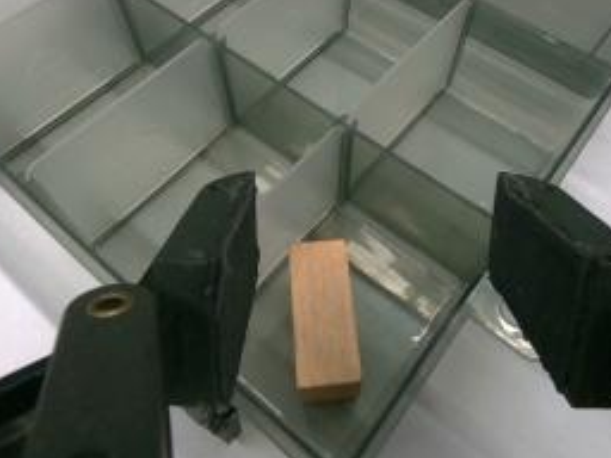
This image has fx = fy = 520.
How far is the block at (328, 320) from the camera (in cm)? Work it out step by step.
True size ≈ 1.4 cm
Opposite edges: (291, 323), (353, 319)
Size in pixels = √((353 − 291)² + (323 − 319)²) = 62 px
Depth = focal length × true size ÷ size in pixels = 520 × 1.4 ÷ 62 = 11.7 cm
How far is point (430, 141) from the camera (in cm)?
17.9
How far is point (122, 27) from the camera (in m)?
0.180
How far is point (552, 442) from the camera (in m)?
0.132
